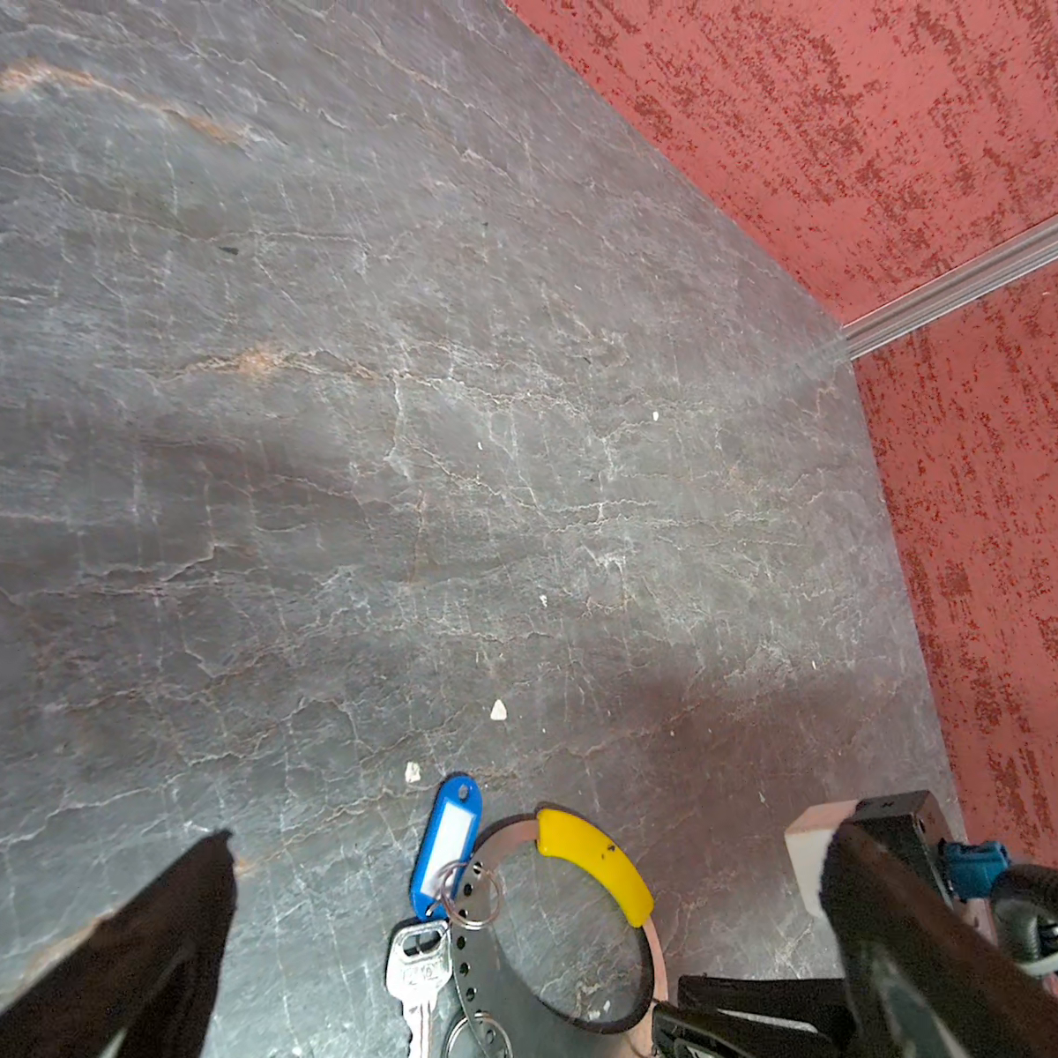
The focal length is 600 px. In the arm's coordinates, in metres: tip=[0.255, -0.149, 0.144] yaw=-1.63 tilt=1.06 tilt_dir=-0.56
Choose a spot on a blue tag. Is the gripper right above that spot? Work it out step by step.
Blue tag: pixel (457, 813)
Going straight down, the gripper lands at: (239, 837)
Gap right in the image ~ 0.080 m
Gap up in the image ~ 0.005 m
Image right, in the arm's axes = (cos(yaw), sin(yaw)) = (cos(-1.63), sin(-1.63)) = (-0.059, -0.998)
Image up, in the arm's axes = (-sin(yaw), cos(yaw)) = (0.998, -0.059)
Move = gap right * image right + gap up * image up = 0.080 * (-0.059, -0.998) + 0.005 * (0.998, -0.059) = (0.000, -0.080) m
New position = tip + move = (0.255, -0.149) + (0.000, -0.080) = (0.255, -0.229) m
Length of the move = sqrt(0.000**2 + (-0.080)**2) = 0.080 m
Lined up (within 0.02 m)? 0.080 >= 0.02, so no
